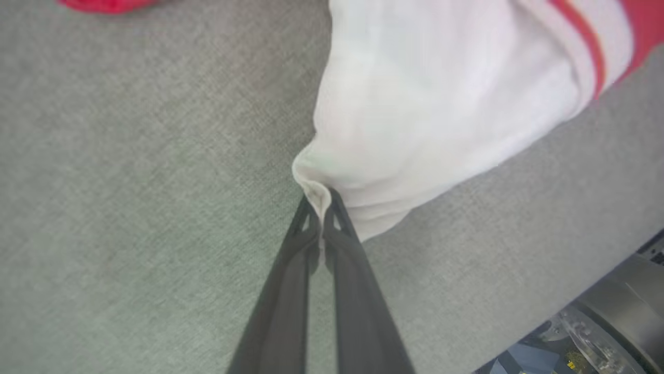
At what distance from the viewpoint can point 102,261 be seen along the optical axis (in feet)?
0.358

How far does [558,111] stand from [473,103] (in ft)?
0.122

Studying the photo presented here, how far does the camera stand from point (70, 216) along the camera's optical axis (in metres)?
0.105

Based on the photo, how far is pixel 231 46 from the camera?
0.303ft

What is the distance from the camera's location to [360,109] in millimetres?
95

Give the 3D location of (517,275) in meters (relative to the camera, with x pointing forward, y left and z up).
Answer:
(0.126, -0.096, -0.049)

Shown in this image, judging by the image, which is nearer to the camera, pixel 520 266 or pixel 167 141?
pixel 167 141

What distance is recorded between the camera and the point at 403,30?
0.292 feet

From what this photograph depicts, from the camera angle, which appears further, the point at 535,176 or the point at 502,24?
the point at 535,176

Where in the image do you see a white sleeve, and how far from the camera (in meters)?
(425,114), 0.095 meters

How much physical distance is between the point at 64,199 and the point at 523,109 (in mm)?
192

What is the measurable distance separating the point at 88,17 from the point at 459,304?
20.4cm

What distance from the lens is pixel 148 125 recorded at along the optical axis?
9.7 centimetres

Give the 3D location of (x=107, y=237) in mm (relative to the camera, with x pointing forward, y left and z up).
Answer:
(107, 96, -25)

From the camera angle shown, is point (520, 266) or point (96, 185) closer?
point (96, 185)

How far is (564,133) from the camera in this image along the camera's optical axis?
0.108 metres

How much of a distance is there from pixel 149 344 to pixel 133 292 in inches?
1.18

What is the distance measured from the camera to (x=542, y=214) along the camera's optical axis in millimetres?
117
